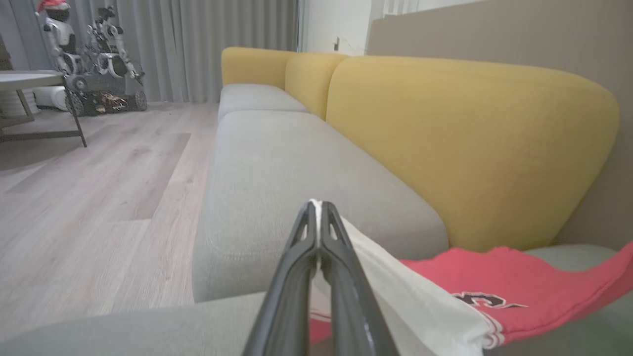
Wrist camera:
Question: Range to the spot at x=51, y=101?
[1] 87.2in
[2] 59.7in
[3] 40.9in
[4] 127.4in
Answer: [1]

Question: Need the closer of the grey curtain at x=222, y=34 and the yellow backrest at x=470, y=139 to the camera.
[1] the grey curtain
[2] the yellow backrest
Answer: [2]

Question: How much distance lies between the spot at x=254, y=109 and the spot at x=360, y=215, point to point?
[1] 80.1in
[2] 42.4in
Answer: [2]

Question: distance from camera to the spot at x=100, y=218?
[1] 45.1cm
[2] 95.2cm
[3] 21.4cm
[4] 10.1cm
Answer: [2]

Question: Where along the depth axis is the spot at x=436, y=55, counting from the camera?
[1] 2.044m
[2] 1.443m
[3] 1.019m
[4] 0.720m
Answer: [3]

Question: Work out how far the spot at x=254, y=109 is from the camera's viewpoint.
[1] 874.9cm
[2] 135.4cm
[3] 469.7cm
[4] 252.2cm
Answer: [2]

